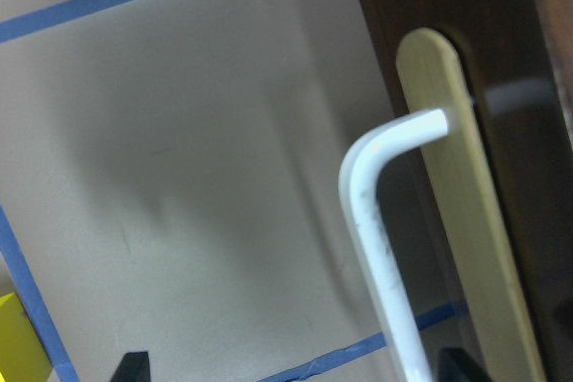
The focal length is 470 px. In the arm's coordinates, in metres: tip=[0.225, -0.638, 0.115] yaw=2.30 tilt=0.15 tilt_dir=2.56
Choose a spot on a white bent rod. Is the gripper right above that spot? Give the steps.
White bent rod: at (373, 211)
Spot straight below the gripper: (246, 274)
Offset right in the image ≈ 0.024 m
Offset up in the image ≈ 0.052 m
Image right, in the arm's axes = (cos(yaw), sin(yaw)) = (cos(2.30), sin(2.30)) = (-0.666, 0.746)
Image up, in the arm's axes = (-sin(yaw), cos(yaw)) = (-0.746, -0.666)
Move = offset right × image right + offset up × image up = 0.024 × (-0.666, 0.746) + 0.052 × (-0.746, -0.666) = (-0.055, -0.017) m
Goal = tip + move = (0.225, -0.638) + (-0.055, -0.017) = (0.170, -0.655) m
Length of the move = √((-0.055)² + (-0.017)²) = 0.058 m
Lined up (within 0.02 m)? 0.058 ≥ 0.02, so no
